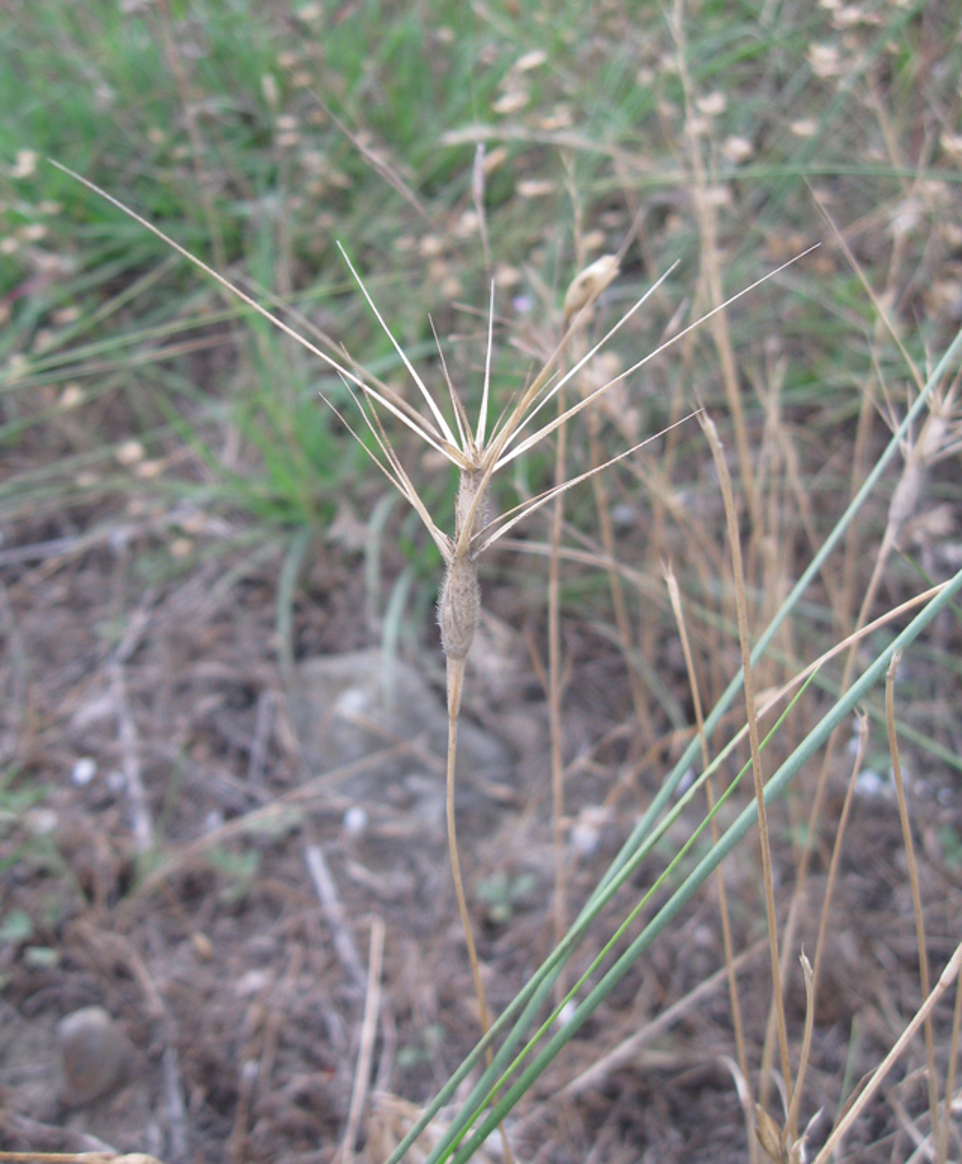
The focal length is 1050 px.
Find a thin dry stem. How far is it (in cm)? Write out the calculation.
Position in the image: (556, 709)
Opposite edges: (556, 1002), (561, 393)
Apparent span = √((561 - 556)² + (1002 - 393)²) = 609 px
True span ≈ 10.0 cm
Distance = focal length × true span / apparent span = 1050 × 10.0 / 609 = 17.2 cm
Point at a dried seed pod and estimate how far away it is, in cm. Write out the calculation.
Position in the image: (463, 569)
Opposite edges: (454, 657), (474, 469)
Apparent span = √((474 - 454)² + (657 - 469)²) = 189 px
True span ≈ 2.0 cm
Distance = focal length × true span / apparent span = 1050 × 2.0 / 189 = 11.1 cm
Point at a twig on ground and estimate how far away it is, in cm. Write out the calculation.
Position in the image: (654, 1027)
Opposite edges: (559, 1097), (765, 942)
Apparent span = √((765 - 559)² + (1097 - 942)²) = 258 px
True span ≈ 4.8 cm
Distance = focal length × true span / apparent span = 1050 × 4.8 / 258 = 19.5 cm
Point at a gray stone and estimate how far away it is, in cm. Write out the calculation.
Position in the image: (382, 721)
Opposite edges: (292, 692), (510, 767)
Apparent span = √((510 - 292)² + (767 - 692)²) = 231 px
True span ≈ 5.6 cm
Distance = focal length × true span / apparent span = 1050 × 5.6 / 231 = 25.5 cm
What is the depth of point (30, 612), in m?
0.28
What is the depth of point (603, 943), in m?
0.22
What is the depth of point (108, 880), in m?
0.23
